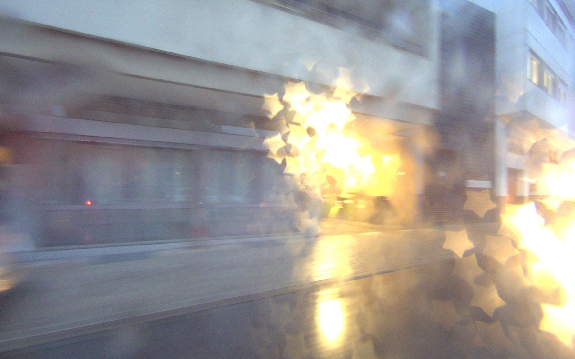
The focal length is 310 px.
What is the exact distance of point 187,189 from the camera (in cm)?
709

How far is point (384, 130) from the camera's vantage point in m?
9.78

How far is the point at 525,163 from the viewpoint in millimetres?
17527

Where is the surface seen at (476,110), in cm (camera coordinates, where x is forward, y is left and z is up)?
(1225, -760, 266)

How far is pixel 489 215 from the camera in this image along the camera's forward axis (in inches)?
494

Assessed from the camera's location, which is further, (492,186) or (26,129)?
(492,186)

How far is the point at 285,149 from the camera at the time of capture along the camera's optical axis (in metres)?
8.00

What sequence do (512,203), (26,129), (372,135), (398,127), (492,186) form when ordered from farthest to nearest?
(512,203)
(492,186)
(372,135)
(398,127)
(26,129)

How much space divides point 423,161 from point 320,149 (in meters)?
4.48

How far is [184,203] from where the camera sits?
276 inches

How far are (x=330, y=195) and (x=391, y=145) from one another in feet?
12.2

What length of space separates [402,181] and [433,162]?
1350mm

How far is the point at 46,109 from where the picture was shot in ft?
19.3

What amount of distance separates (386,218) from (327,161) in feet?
14.9

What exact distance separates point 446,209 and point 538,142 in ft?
31.2

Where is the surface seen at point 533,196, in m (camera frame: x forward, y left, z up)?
(17.26, -13.97, -0.92)

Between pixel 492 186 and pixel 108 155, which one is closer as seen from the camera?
pixel 108 155

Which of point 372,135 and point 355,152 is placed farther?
point 355,152

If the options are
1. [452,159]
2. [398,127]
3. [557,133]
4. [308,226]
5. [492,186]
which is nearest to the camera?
[308,226]

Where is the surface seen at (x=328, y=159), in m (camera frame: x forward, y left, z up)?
(15.12, -2.01, 0.93)

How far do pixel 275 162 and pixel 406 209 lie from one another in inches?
211

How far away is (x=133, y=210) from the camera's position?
6.56 m

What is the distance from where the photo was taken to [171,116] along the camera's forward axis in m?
7.18
